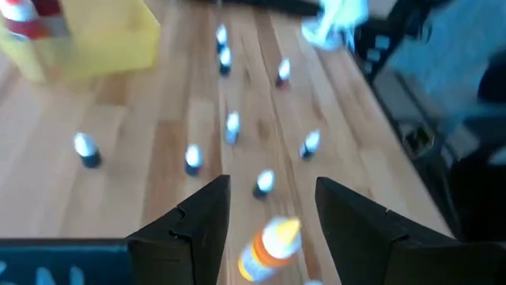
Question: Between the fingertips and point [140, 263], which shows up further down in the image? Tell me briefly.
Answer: In the image, point [140, 263] appears further down.

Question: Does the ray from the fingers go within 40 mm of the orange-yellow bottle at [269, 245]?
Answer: nope

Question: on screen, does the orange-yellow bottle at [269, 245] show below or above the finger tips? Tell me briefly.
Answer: In the picture, the orange-yellow bottle at [269, 245] is below the finger tips.

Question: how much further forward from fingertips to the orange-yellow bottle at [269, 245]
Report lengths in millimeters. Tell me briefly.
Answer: Close to 61 mm.

